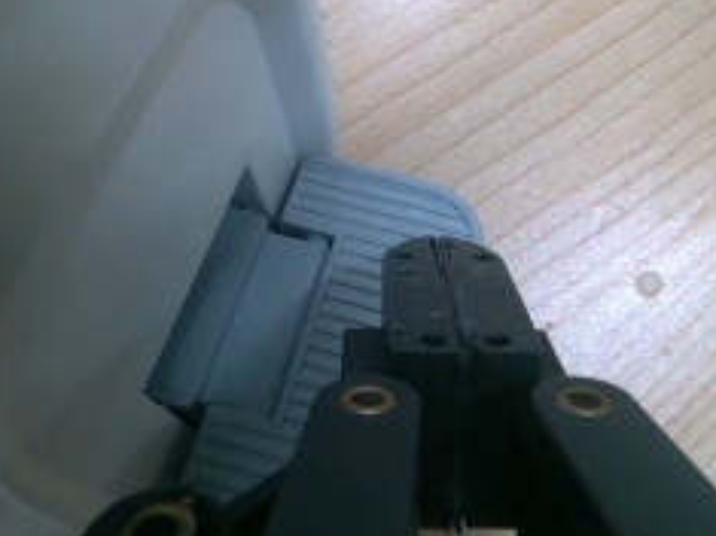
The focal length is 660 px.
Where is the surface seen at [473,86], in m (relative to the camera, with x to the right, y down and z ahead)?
(0.027, -0.042, 0.153)

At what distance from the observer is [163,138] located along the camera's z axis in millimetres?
82

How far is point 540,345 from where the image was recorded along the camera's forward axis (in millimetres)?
83

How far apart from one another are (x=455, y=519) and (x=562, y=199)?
0.08 metres

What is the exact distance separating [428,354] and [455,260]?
23 millimetres

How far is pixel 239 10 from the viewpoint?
0.09 meters

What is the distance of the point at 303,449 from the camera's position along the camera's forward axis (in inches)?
2.51

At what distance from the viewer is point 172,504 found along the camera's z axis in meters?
0.06

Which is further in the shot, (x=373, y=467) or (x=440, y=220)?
(x=440, y=220)

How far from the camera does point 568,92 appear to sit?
149 mm

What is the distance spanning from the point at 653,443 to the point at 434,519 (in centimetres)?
2.9

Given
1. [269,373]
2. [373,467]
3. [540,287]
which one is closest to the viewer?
[373,467]

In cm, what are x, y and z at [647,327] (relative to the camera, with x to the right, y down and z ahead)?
(5.4, 1.1, 12.1)

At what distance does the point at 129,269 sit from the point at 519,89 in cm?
10.3

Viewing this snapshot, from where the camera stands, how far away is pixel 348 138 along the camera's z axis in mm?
152

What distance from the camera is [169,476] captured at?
3.73 inches

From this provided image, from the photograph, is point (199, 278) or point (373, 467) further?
point (199, 278)

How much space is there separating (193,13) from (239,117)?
0.03 metres

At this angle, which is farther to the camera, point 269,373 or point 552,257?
point 552,257

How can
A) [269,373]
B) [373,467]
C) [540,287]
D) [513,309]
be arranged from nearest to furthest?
[373,467] → [513,309] → [269,373] → [540,287]

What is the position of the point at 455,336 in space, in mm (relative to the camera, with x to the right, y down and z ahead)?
(12, 8, 79)

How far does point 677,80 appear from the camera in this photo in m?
0.15
